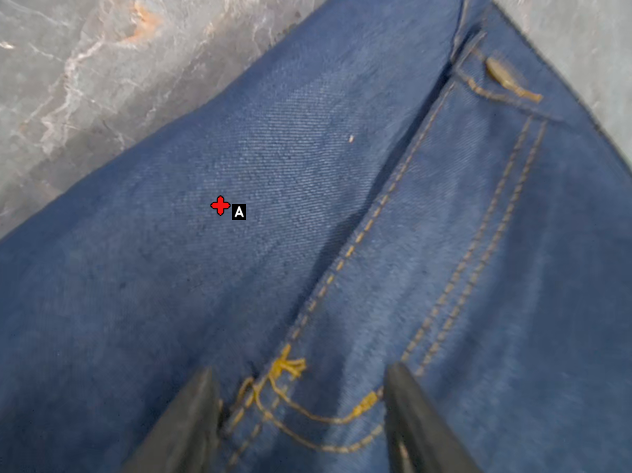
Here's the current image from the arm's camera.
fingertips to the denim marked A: 2 in
